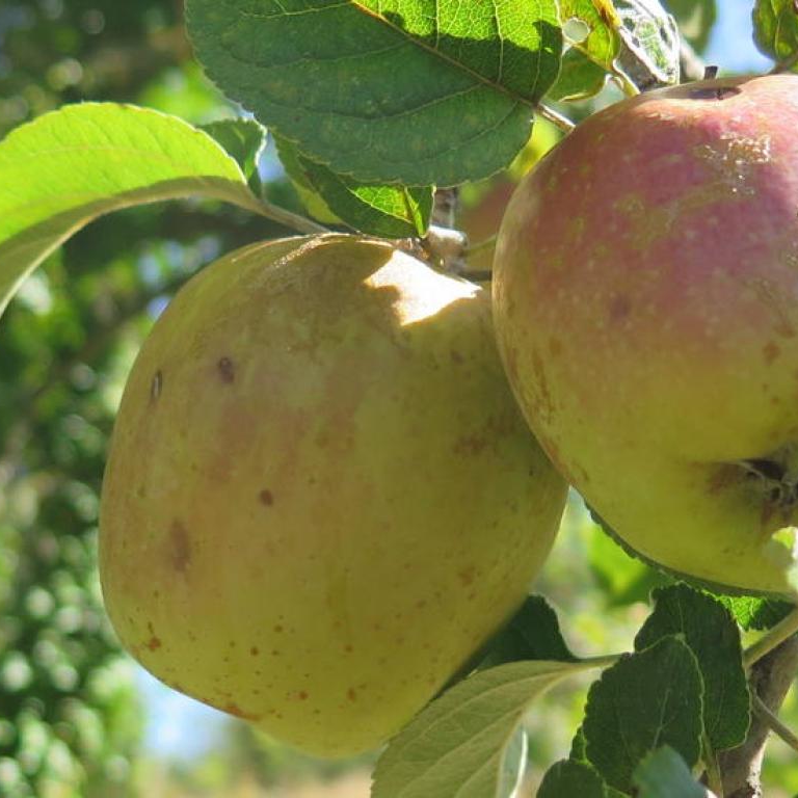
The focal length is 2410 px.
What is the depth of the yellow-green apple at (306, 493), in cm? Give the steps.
Endpoints: (332, 234), (332, 755)
Physical span ≈ 8.9 cm
Span in pixels = 755 - 234 = 521 px
Distance from the camera = focal length · physical span / span in pixels = 2410 · 8.9 / 521 = 41.2 cm
